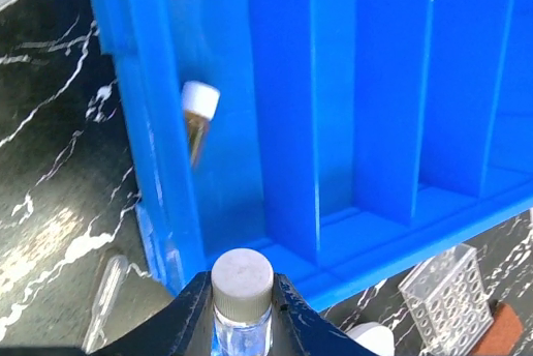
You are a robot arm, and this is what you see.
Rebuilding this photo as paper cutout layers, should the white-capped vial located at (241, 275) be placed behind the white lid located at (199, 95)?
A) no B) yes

A

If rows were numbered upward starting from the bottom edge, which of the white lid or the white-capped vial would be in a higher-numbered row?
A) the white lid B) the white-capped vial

A

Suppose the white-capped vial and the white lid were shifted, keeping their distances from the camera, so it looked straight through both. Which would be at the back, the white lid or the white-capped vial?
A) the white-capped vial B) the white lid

B

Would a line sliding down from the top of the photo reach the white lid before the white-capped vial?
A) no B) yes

B

